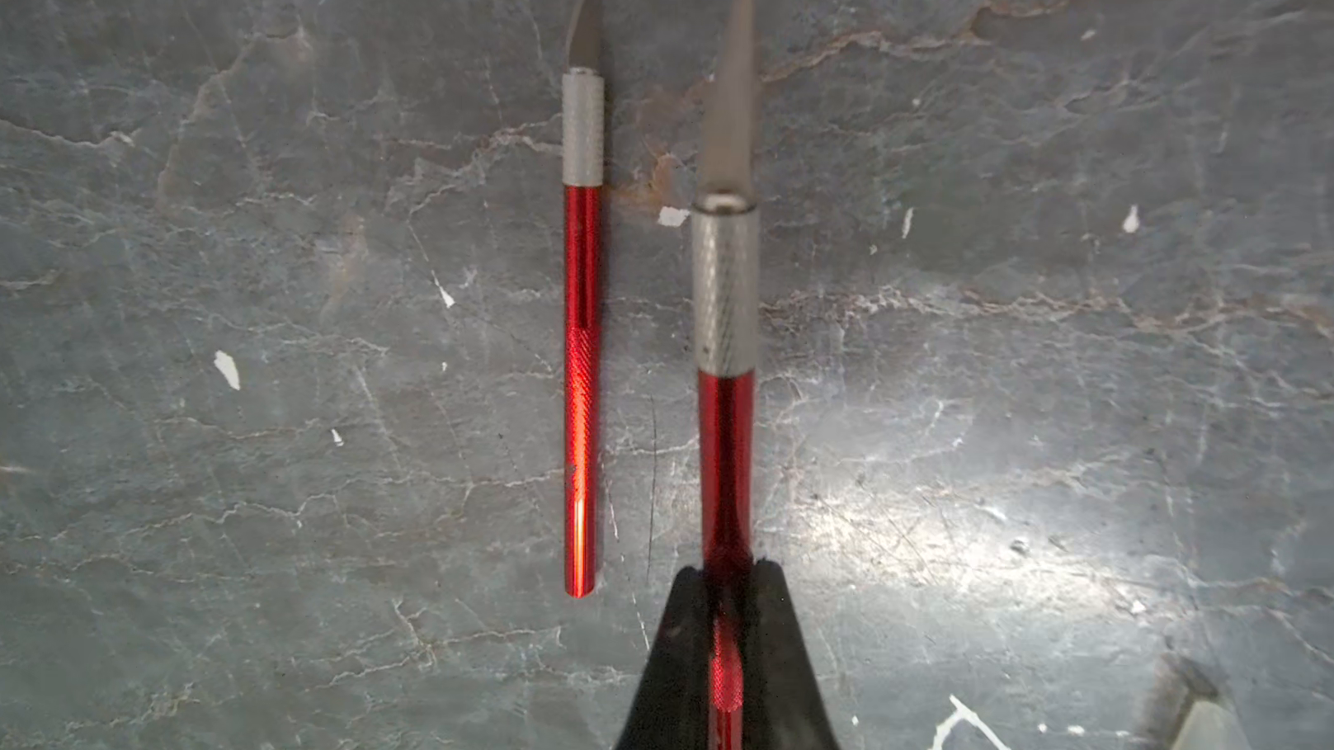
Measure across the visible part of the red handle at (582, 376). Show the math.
Actual span ≈ 9.3 cm
Edges: (582, 186), (582, 596)
Span in pixels = 596 − 186 = 410 px
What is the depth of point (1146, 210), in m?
0.100
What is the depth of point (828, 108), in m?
0.105
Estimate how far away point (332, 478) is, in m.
0.149
